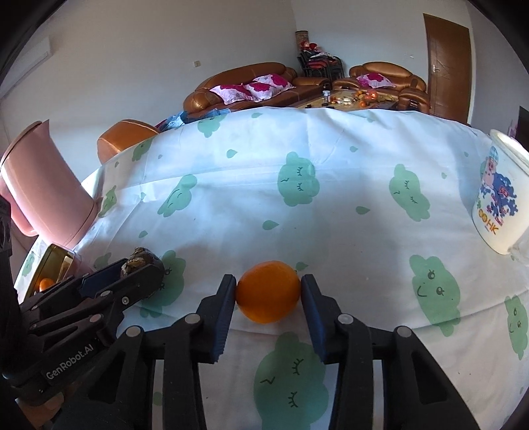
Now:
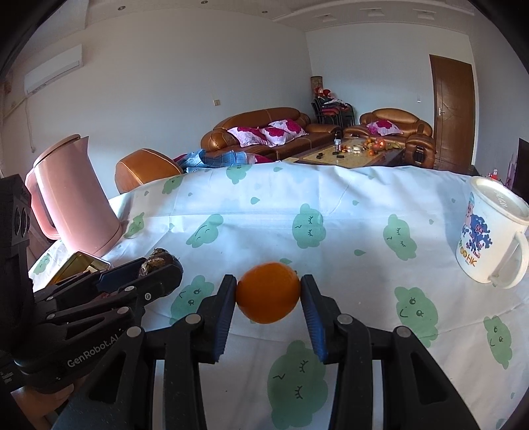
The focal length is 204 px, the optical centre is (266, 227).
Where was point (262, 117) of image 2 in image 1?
[246, 73]
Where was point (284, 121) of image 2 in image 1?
[269, 76]
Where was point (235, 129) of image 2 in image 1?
[218, 87]
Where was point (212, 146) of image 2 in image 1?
[195, 107]
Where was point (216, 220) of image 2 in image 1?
[189, 182]
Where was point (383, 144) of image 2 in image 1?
[374, 96]
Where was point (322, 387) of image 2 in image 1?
[322, 392]
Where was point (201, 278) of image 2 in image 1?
[171, 253]
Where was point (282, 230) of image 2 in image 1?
[265, 185]
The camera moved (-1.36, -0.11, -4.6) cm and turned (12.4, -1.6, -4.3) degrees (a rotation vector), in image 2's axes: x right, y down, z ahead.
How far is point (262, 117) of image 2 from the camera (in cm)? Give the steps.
Match in image 1: (246, 73)
Lens distortion: too large to triangulate
Estimated depth ≈ 270.4 cm
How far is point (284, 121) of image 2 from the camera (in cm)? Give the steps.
Match in image 1: (269, 76)
Lens distortion: too large to triangulate
Estimated depth ≈ 271.5 cm
